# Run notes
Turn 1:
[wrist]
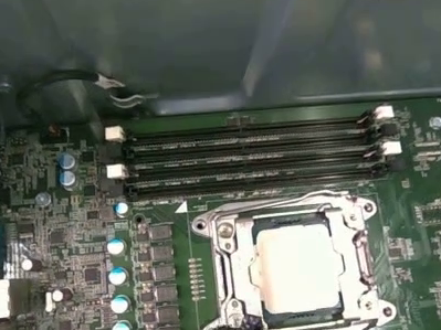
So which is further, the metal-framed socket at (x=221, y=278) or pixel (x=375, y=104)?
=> Pixel (x=375, y=104) is farther.
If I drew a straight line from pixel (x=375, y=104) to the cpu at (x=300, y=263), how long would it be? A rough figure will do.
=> Close to 0.11 meters.
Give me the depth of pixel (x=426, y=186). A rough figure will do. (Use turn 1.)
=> Depth: 0.26 meters.
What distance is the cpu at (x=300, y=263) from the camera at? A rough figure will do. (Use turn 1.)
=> Maybe 0.23 meters.
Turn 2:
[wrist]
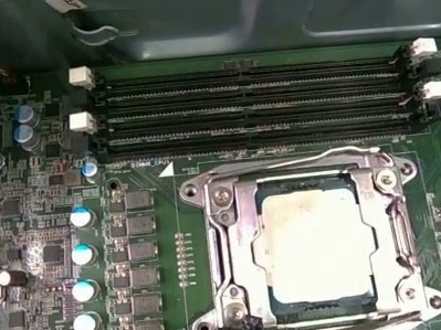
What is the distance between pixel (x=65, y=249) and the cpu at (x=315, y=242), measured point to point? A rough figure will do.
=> Somewhere around 0.10 meters.
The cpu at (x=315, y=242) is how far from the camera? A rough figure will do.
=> The depth is 0.18 meters.
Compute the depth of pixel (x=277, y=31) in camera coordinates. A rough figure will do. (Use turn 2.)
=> Pixel (x=277, y=31) sits about 0.20 meters away.
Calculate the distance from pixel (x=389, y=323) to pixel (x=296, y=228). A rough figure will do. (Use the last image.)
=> Looks like 0.05 meters.
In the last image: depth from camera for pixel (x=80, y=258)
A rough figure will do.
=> 0.17 meters or so.
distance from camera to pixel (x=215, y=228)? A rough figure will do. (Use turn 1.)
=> Looks like 0.23 meters.
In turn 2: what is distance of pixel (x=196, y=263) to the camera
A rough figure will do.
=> The depth is 0.18 meters.
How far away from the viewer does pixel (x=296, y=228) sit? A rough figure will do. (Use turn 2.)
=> Depth: 0.18 meters.
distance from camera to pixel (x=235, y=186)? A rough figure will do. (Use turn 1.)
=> The depth is 0.24 meters.
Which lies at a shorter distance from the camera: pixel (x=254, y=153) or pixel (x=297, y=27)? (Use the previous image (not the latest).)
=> The closer one is pixel (x=297, y=27).
